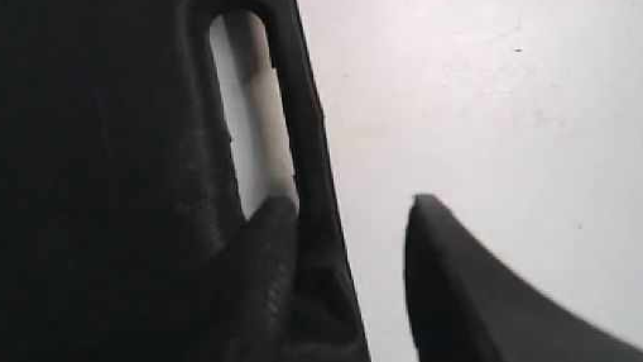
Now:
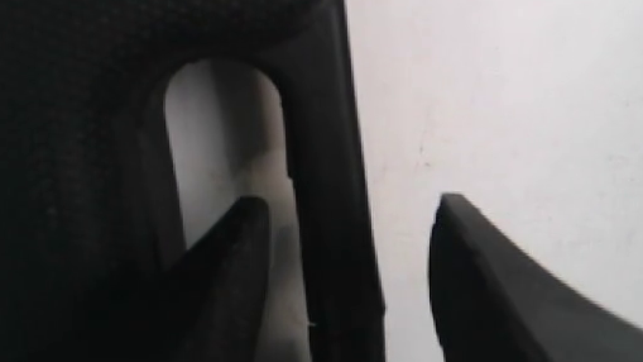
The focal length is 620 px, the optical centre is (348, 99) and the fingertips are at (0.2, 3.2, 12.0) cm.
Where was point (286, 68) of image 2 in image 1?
[270, 4]
